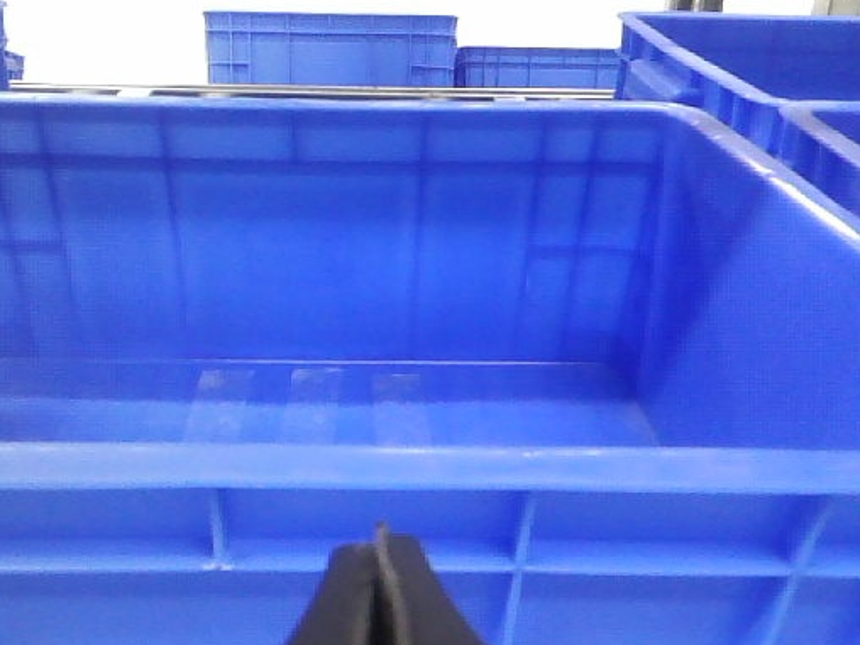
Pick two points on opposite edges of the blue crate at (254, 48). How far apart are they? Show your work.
Physical size ≈ 34.3 cm
Edges: (206, 47), (454, 51)
Size in pixels = √((454 - 206)² + (51 - 47)²) = 248 px
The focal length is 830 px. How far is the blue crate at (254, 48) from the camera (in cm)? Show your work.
Depth = focal length × physical size / size in pixels = 830 × 34.3 / 248 = 114.8 cm
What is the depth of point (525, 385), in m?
0.472
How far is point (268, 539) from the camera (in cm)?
17.9
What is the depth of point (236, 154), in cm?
43.0
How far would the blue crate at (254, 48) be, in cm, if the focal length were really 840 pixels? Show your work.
Depth = focal length × physical size / size in pixels = 840 × 34.3 / 248 = 116.2 cm
